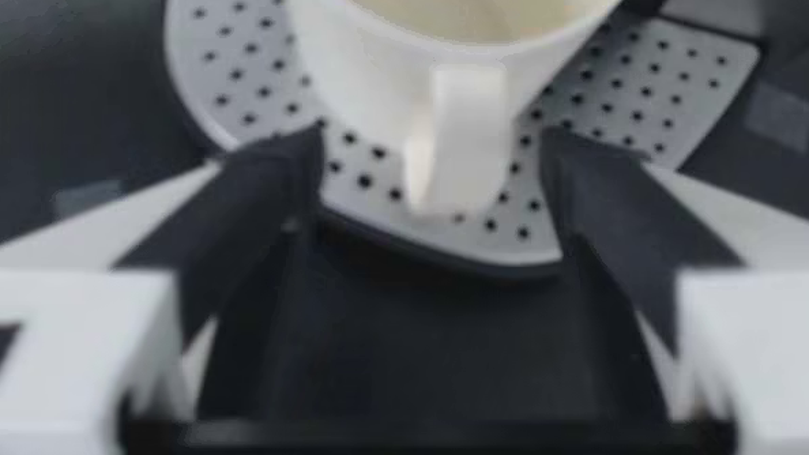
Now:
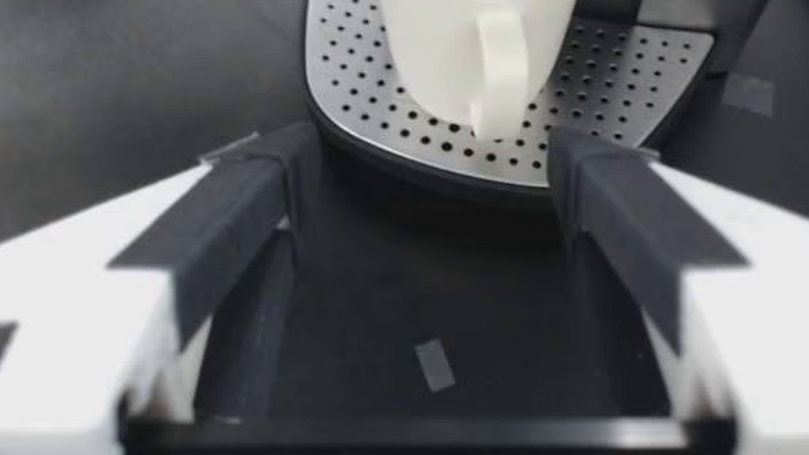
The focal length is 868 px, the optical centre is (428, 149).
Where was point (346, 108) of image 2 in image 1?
[223, 100]
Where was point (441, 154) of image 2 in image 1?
[356, 193]
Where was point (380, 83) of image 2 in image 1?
[277, 66]
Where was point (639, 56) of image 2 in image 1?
[654, 69]
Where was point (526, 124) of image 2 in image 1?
hidden
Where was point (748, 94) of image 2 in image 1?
[778, 119]
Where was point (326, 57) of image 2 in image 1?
[200, 13]
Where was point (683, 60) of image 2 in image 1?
[713, 83]
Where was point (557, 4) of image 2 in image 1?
[568, 48]
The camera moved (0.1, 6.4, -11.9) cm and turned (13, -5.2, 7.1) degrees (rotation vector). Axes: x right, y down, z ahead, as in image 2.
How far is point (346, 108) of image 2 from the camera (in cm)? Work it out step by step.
Same point in image 1: (223, 100)
Lens distortion: small
Corrected for the turn = (223, 100) rotated by (-13, 5.2, -7.1) degrees = (310, 318)
Disparity in y = 318 − 108 = 210 px
Pixels from centre = 318 − 149 = 169 px
Depth = (focal length × move down − pixels from centre × move ahead) ÷ disparity = (868 × 6.4 − 169 × (-11.9)) ÷ 210 = (5555.2 − (-2011.1)) ÷ 210 = 7566.3 ÷ 210 = 36.0 cm
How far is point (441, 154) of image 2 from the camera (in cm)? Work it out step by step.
Same point in image 1: (356, 193)
Lens distortion: small
Corrected for the turn = (356, 193) rotated by (-13, 5.2, -7.1) degrees = (453, 400)
Disparity in y = 400 − 154 = 246 px
Pixels from centre = 400 − 149 = 251 px
Depth = (focal length × move down − pixels from centre × move ahead) ÷ disparity = (868 × 6.4 − 251 × (-11.9)) ÷ 246 = (5555.2 − (-2986.9)) ÷ 246 = 8542.1 ÷ 246 = 34.7 cm
